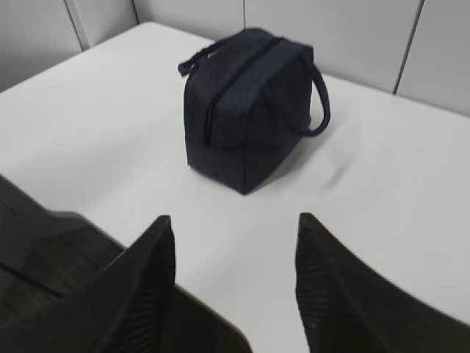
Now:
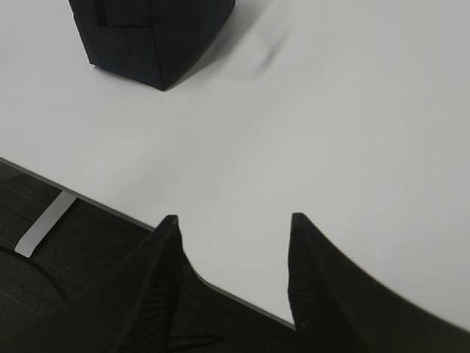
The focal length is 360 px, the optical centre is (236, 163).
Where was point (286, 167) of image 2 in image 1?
hidden
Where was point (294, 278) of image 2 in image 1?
on the gripper
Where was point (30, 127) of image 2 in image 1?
[139, 216]
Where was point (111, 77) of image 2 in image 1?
[204, 179]
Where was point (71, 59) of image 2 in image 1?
[174, 160]
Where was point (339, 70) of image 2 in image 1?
[400, 194]
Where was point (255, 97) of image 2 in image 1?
[322, 210]
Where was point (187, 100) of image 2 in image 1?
[264, 206]
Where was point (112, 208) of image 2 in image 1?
[197, 298]
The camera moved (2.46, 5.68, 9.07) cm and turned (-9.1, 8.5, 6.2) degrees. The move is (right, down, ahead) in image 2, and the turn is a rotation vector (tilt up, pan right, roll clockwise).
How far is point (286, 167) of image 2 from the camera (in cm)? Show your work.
Match in image 1: hidden, so can't triangulate
Depth by eye ≈ 39.0 cm
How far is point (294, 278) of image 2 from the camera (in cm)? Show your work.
Match in image 1: it moves with the camera, so can't triangulate
Depth by eye ≈ 10.7 cm
